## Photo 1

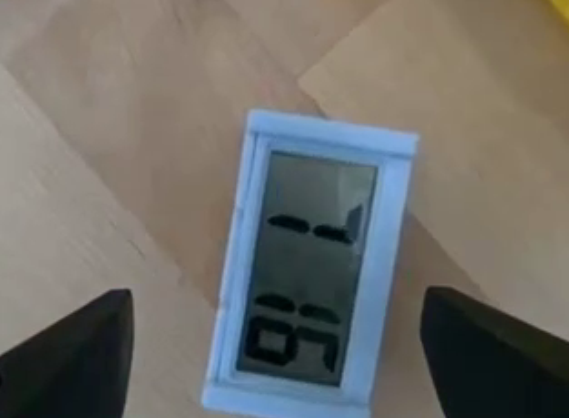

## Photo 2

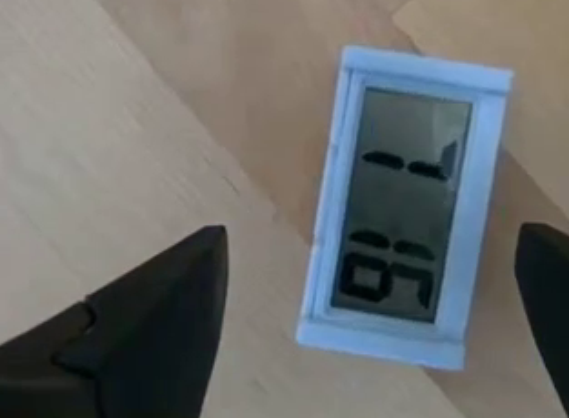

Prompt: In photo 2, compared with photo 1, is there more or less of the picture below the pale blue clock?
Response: more

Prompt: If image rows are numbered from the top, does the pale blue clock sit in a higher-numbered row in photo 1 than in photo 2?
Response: yes

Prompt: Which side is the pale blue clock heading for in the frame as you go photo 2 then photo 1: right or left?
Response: left

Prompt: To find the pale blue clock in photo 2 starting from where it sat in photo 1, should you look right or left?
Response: right

